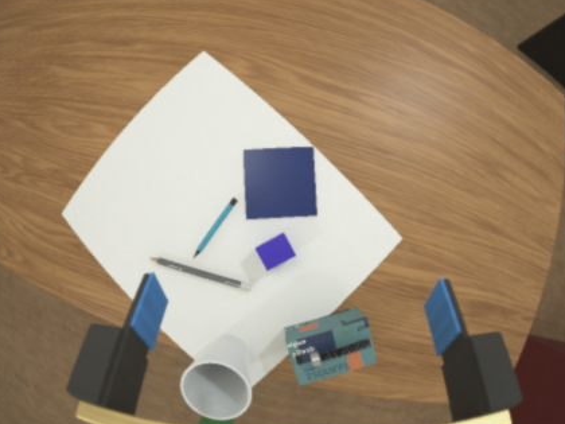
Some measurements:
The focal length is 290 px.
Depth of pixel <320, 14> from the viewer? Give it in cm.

38 centimetres

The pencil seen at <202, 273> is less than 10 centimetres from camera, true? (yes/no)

No

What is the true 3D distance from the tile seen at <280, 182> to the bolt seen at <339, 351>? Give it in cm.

21 centimetres

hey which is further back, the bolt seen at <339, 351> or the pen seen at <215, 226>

The pen

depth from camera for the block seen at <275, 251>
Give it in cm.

33 centimetres

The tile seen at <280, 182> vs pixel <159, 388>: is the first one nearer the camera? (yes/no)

Yes

